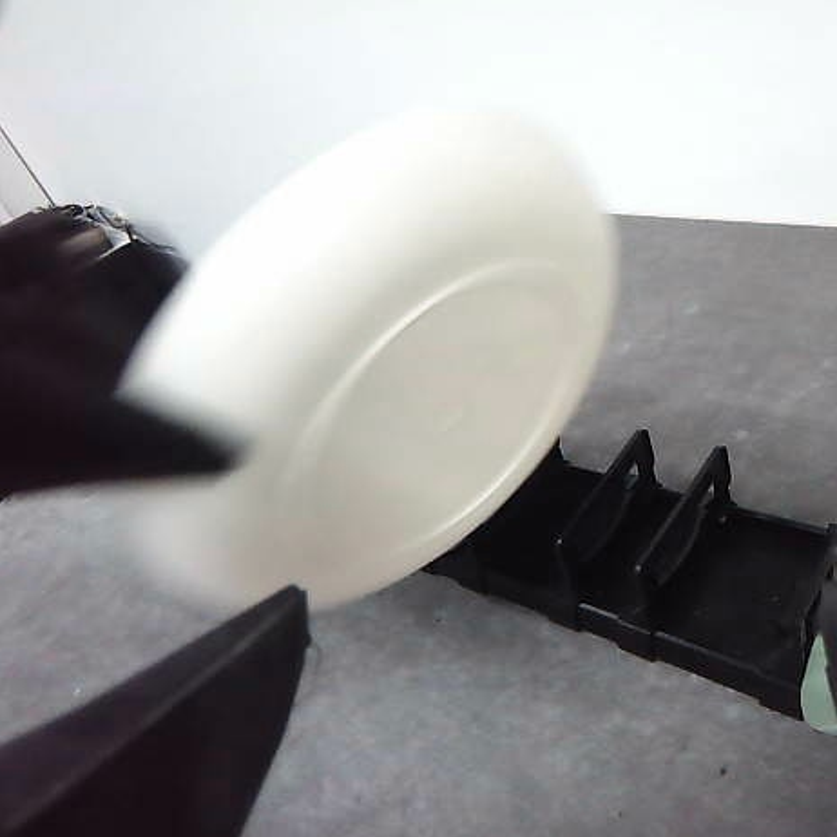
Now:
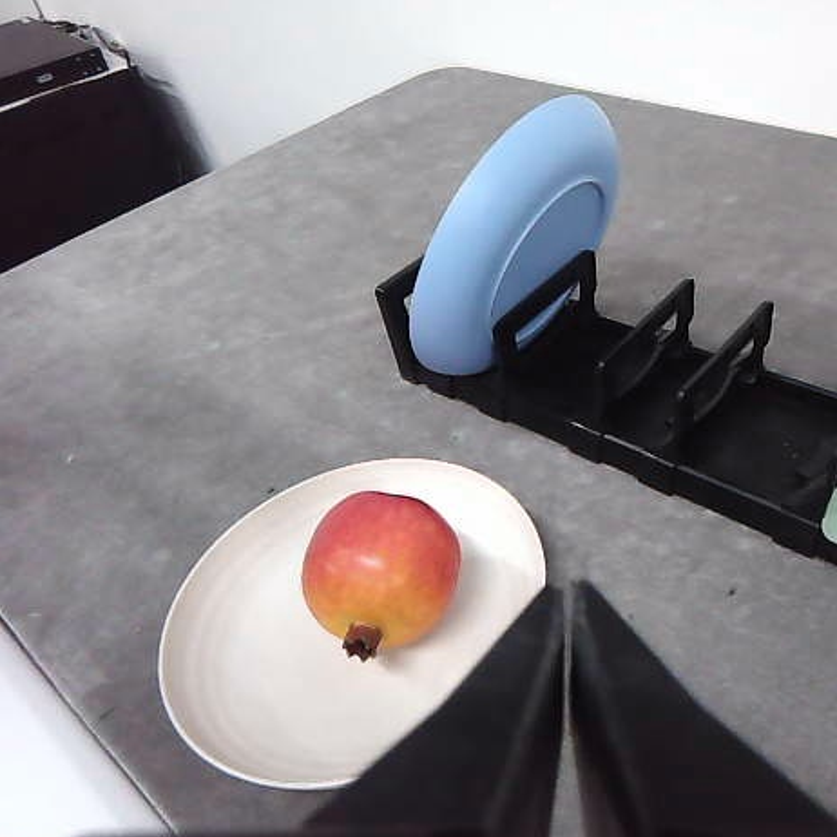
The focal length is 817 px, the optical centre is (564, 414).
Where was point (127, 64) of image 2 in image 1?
[130, 238]
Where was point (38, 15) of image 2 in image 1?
[48, 203]
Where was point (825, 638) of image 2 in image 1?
[821, 817]
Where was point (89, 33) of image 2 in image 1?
[94, 212]
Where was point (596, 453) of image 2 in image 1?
[576, 622]
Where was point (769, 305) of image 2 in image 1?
[721, 449]
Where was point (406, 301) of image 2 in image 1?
hidden
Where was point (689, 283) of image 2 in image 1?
[642, 433]
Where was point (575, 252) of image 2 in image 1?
hidden
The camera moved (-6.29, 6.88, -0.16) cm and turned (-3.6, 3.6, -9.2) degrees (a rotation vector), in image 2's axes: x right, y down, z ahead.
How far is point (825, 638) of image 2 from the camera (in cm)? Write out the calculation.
Same point in image 1: (821, 817)
Lens distortion: small
Corrected for the turn = (821, 817) rotated by (3.6, -3.6, 9.2) degrees = (699, 780)
Parallax in y = 780 − 638 = 142 px
Pixels from centre = 780 − 414 = 366 px
Depth = (focal length × move down − pixels from centre × move ahead) / parallax = (817 × 6.88 − 366 × (-0.16)) / 142 = (5620.96 − (-58.56)) / 142 = 5679.52 / 142 = 40.0 cm
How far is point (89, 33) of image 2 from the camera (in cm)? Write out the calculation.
Same point in image 1: (94, 212)
Lens distortion: small
Corrected for the turn = (94, 212) rotated by (3.6, -3.6, 9.2) degrees = (58, 66)
Parallax in y = 66 − 33 = 33 px
Pixels from centre = 66 − 414 = -348 px
Depth = (focal length × move down − pixels from centre × move ahead) / parallax = (817 × 6.88 − (-348) × (-0.16)) / 33 = (5620.96 − 55.68) / 33 = 5565.28 / 33 = 168.6 cm
